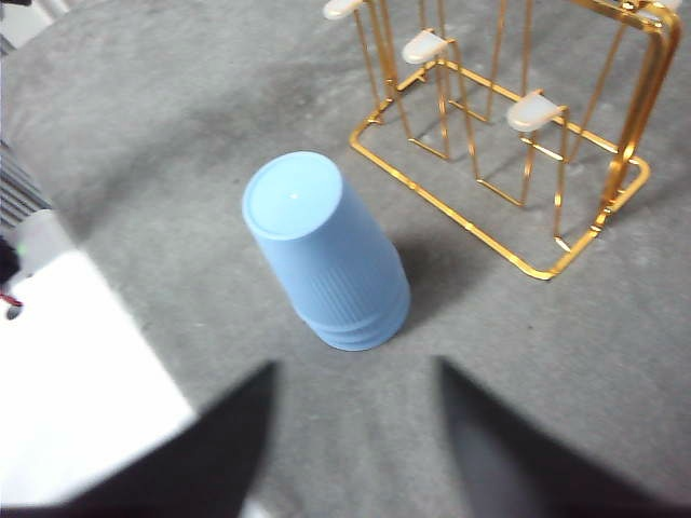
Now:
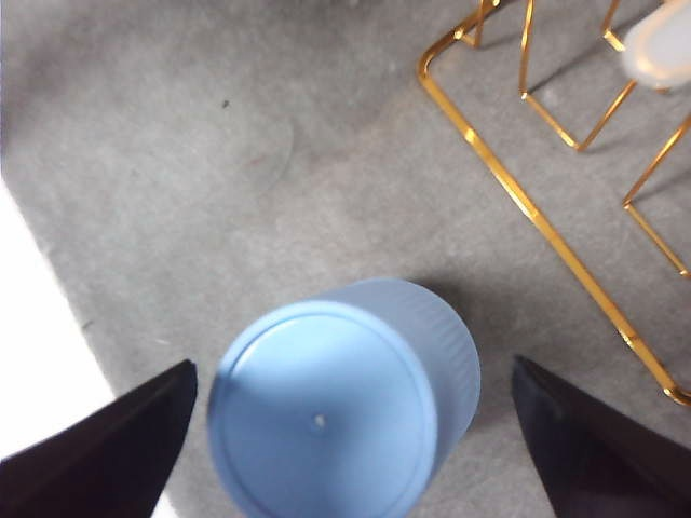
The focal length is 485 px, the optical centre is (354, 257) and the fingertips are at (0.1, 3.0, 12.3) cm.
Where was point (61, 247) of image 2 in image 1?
[127, 283]
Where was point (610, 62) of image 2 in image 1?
[457, 116]
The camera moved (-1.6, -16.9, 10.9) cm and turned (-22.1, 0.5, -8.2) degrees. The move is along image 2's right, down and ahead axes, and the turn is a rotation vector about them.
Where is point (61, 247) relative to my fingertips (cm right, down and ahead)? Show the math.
Match in image 1: (127, 283)
Lens distortion: small
Without the rotation = (127, 283) rotated by (22.1, -0.5, 8.2) degrees = (118, 53)
Shift in y = 53 - 247 = -194 px
Pixels from centre = 53 - 257 = -204 px
Depth = (focal length · move down - pixels from centre · move ahead) / shift = (485 · (-16.9) - (-204) · 10.9) / (-194) = (-8196.5 - (-2223.6)) / (-194) = -5972.9 / (-194) = 30.8 cm
Right of the camera ≈ -18.4 cm
Down from the camera ≈ -0.6 cm
Offset = (right, down, depth) - fingertips = (-18.4, -0.6, 30.8) - (0.1, 3.0, 12.3) = (-18.5, -3.6, 18.5) cm
Is that point where the fingertips would close? no
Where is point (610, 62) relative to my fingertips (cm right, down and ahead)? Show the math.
Match in image 1: (457, 116)
Lens distortion: small
Without the rotation = (457, 116) rotated by (22.1, -0.5, 8.2) degrees = (513, -103)
Shift in y = -103 - 62 = -165 px
Pixels from centre = -103 - 257 = -360 px
Depth = (focal length · move down - pixels from centre · move ahead) / shift = (485 · (-16.9) - (-360) · 10.9) / (-165) = (-8196.5 - (-3924)) / (-165) = -4272.5 / (-165) = 25.9 cm
Right of the camera = (x - centre x) · depth / focal length = (610 - 354) · 25.9 / 485 = 13.7 cm
Down from the camera = (y - centre y) · depth / focal length = (62 - 257) · 25.9 / 485 = -10.4 cm
Offset = (right, down, depth) - fingertips = (13.7, -10.4, 25.9) - (0.1, 3.0, 12.3) = (13.6, -13.4, 13.6) cm
Is that point where the fingertips would close? no
